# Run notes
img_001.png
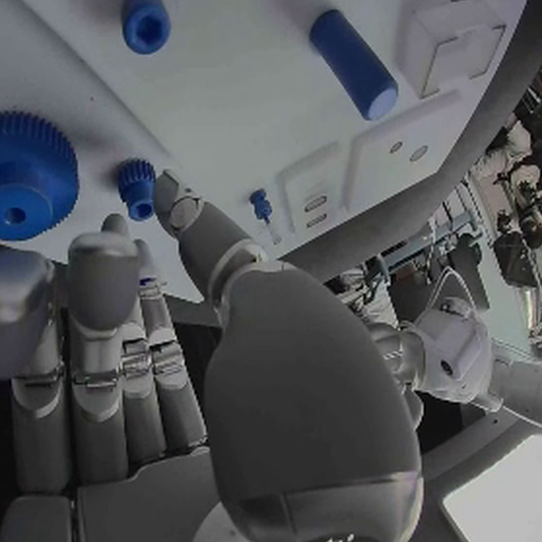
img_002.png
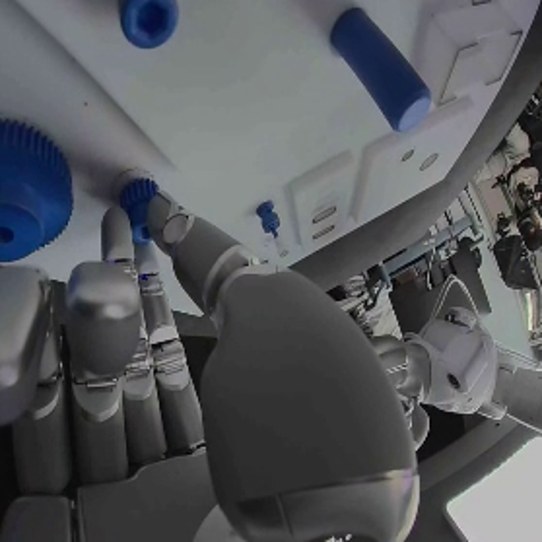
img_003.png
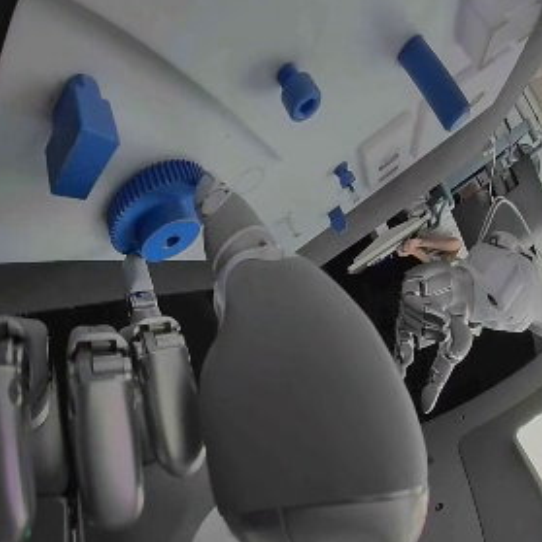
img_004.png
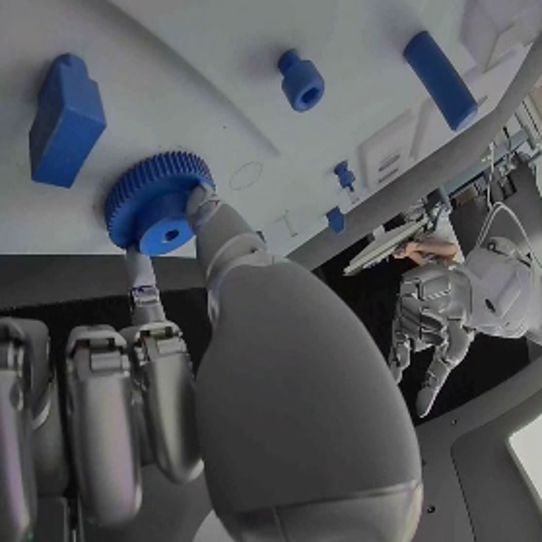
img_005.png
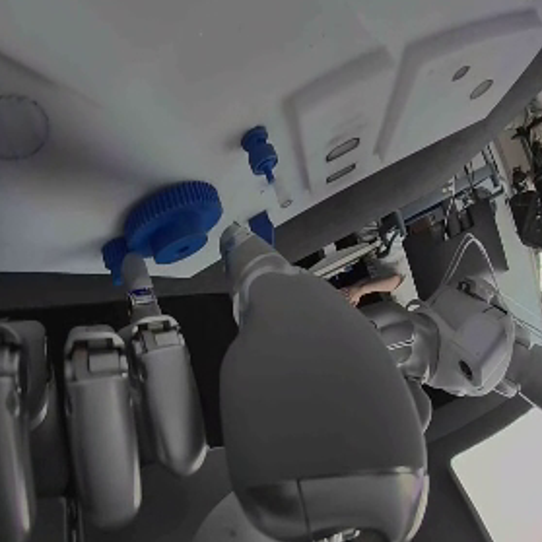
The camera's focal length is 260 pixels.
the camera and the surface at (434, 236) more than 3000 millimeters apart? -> No
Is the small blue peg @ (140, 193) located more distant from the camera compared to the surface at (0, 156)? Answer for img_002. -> Yes
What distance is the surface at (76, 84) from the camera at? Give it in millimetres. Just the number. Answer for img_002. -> 63
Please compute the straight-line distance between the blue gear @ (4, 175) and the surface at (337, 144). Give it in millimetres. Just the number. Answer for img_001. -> 202
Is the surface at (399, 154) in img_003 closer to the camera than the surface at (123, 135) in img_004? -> No
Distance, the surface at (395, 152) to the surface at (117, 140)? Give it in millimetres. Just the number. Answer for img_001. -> 225
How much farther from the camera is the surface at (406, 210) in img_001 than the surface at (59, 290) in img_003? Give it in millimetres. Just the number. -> 312
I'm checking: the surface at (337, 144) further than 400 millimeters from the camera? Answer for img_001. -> No
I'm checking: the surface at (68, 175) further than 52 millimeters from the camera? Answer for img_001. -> Yes
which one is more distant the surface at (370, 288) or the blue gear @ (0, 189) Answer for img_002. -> surface at (370, 288)
